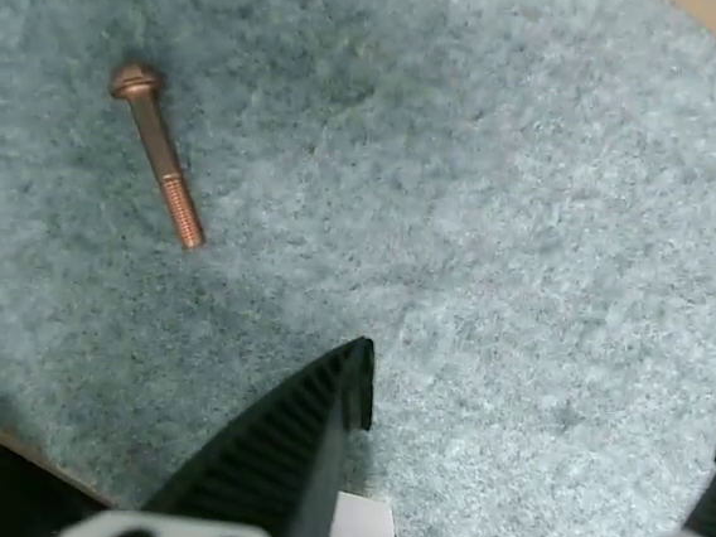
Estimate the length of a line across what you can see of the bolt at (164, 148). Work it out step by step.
True size ≈ 6.7 cm
Edges: (125, 64), (201, 226)
Size in the image = √((201 − 125)² + (226 − 64)²) = 179 px
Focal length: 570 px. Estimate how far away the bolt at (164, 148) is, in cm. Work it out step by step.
Depth = focal length × true size / size in the image = 570 × 6.7 / 179 = 21.3 cm
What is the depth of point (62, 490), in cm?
22.4
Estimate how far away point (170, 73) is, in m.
0.227
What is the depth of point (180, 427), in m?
0.230
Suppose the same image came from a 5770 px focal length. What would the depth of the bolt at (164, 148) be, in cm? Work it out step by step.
Depth = focal length × true size / size in the image = 5770 × 6.7 / 179 = 216.0 cm
